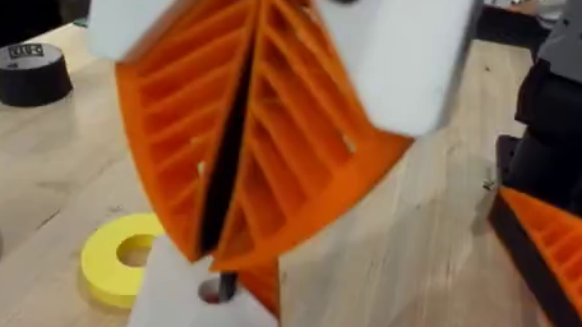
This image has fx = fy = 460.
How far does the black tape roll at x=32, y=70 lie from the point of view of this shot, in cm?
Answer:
The black tape roll at x=32, y=70 sits about 54.2 centimetres away.
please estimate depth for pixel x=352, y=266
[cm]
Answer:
Looks like 38.9 centimetres.
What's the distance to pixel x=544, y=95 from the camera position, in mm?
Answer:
I'd estimate 397 millimetres.
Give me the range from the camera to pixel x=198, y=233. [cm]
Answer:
Approximately 14.3 centimetres.
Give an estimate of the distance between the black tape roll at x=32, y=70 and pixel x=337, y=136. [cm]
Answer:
roughly 53.5 centimetres
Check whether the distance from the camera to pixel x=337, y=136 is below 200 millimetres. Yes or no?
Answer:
Yes.
